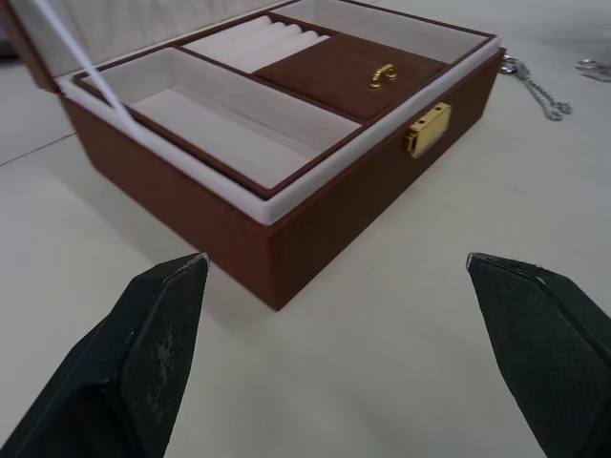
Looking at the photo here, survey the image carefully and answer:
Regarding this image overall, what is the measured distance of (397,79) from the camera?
200 millimetres

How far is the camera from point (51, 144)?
0.266 meters

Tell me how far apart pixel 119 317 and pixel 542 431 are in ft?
0.266

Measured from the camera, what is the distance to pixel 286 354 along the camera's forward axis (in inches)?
6.02

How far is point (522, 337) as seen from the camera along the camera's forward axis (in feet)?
0.252

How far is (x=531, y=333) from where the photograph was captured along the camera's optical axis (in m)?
0.074

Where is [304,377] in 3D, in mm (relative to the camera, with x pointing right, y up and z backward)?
(0, -58, -146)

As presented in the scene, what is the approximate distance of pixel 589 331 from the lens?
6.1 centimetres

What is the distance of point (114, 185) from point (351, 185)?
0.512 ft

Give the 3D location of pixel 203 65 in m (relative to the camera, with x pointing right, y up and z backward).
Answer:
(-0.062, 0.098, -0.226)

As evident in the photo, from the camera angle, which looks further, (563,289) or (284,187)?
(284,187)

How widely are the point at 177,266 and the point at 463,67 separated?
8.18 inches

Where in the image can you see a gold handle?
(385, 69)

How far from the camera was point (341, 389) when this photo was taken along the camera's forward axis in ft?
0.465

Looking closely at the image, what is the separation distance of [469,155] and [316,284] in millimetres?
149

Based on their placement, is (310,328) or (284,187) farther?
(310,328)

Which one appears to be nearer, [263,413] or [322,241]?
[263,413]

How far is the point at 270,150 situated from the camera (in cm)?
20.7
